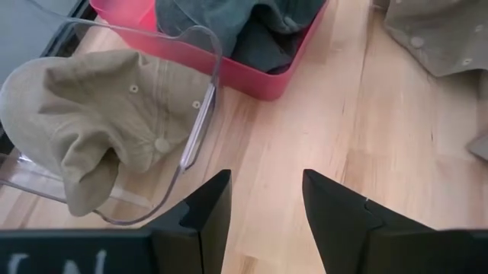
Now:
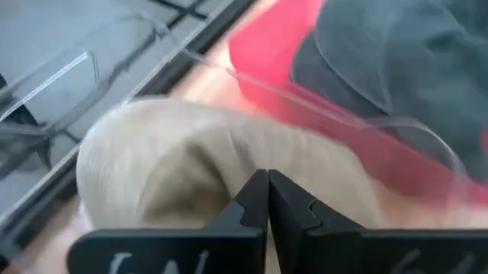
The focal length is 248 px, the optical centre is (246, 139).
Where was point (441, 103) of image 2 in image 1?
[225, 13]
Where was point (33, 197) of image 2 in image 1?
out of view
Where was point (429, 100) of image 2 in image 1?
[220, 12]
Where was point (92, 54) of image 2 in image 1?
hidden
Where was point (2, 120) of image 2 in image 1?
out of view
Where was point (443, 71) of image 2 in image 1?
out of view
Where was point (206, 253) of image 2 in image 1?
on the gripper
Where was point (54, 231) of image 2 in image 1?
[6, 173]
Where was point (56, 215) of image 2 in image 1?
[3, 162]
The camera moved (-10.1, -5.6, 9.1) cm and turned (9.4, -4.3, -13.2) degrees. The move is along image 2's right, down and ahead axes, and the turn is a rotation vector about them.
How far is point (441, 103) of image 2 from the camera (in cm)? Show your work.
In image 1: (225, 13)
Lens distortion: small
Without the rotation = (225, 13) rotated by (-9.4, 4.3, 13.2) degrees = (267, 61)
Disparity in x = 267 - 441 = -174 px
Pixels from centre = 267 - 246 = 21 px
Depth = (focal length * move right - pixels from centre * move ahead) / disparity = (248 * (-10.1) - 21 * 9.1) / (-174) = (-2504.8 - 191.1) / (-174) = -2695.9 / (-174) = 15.5 cm
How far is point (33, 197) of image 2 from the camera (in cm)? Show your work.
In image 1: out of view, so can't triangulate
Depth by eye ~ 21.5 cm
